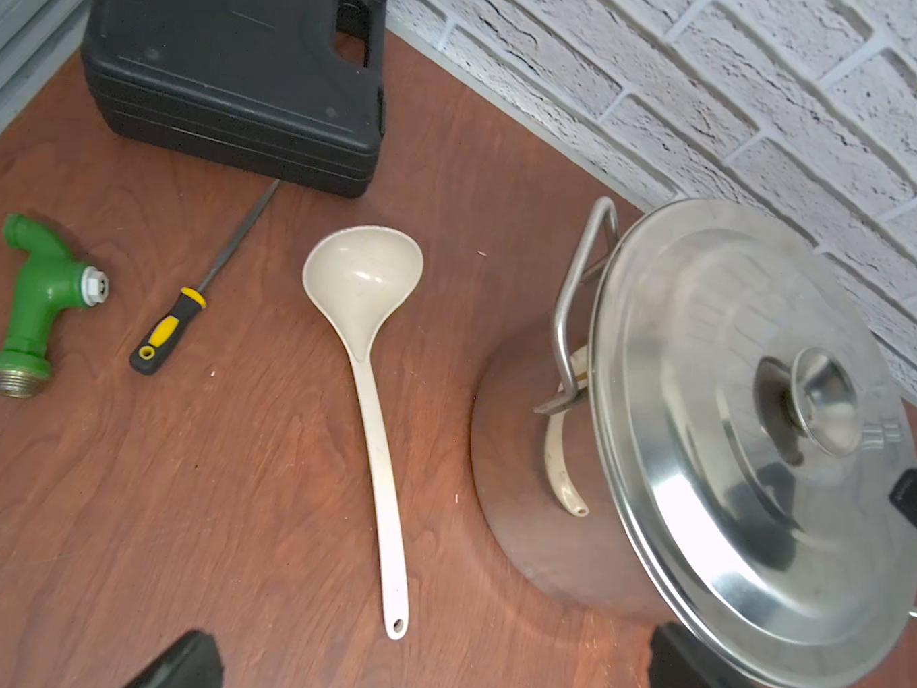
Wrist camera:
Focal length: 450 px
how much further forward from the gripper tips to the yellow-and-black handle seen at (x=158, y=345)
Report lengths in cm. Something like 21.0 centimeters.
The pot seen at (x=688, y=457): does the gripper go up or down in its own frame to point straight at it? In the tool frame, the vertical direction toward the pot seen at (x=688, y=457) is down.
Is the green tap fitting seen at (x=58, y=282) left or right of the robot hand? Left!
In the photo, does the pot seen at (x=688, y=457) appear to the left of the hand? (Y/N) N
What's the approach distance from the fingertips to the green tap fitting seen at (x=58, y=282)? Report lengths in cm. 20.8 centimeters ahead.
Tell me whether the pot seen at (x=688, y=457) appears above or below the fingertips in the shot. The pot seen at (x=688, y=457) appears above the fingertips in the shot.
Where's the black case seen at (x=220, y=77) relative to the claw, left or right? Left!
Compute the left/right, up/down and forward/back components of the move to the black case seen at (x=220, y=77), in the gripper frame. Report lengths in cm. Using the gripper's own axes, the move from the fingertips to the black case seen at (x=220, y=77) is 14.2 centimeters to the left, 12.1 centimeters up and 28.6 centimeters forward.
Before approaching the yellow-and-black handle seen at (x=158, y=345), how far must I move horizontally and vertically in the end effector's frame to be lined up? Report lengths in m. Shift 0.181 meters to the left and 0.024 meters down.
